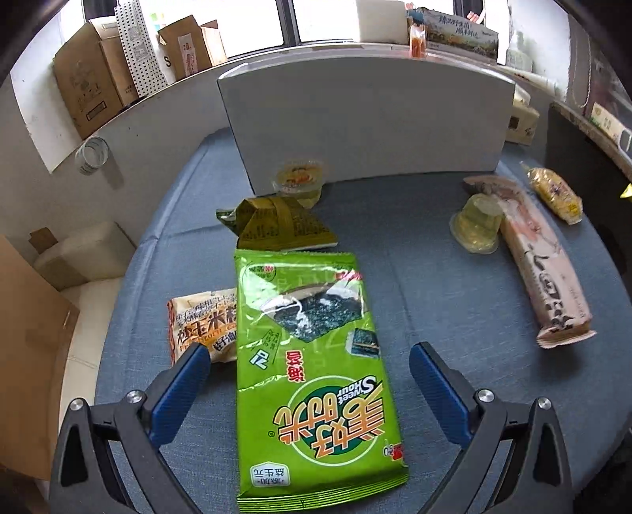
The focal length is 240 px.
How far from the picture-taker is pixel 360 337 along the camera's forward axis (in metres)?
0.12

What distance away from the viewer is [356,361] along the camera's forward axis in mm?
109

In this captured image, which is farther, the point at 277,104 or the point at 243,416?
the point at 277,104

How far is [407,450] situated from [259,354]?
0.09 meters

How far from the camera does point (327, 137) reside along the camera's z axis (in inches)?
7.14

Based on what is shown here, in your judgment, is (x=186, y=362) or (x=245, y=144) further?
(x=245, y=144)

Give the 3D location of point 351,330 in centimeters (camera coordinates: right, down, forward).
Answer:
(2.0, 2.8, 11.9)

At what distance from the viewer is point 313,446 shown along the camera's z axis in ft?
0.27

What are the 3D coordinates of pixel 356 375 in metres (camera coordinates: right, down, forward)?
(0.021, 0.047, 0.105)

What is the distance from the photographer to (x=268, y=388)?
0.318 ft

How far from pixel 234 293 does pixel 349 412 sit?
3.76 inches

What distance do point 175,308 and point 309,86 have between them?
7.24 inches

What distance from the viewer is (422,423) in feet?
0.33

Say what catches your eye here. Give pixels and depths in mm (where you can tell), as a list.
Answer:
- yellow pastry (555,194)
- long pink pack (541,269)
- corn snack bag (202,328): 128 mm
- tipped jelly cup (476,223): 149 mm
- dark green folded pack (284,225): 157 mm
- green seaweed pack (312,376): 103 mm

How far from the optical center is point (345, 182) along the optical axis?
21.9 centimetres

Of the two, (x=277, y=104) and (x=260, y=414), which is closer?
(x=260, y=414)

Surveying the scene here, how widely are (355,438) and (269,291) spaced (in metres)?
0.09

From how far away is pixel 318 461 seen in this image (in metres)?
0.08
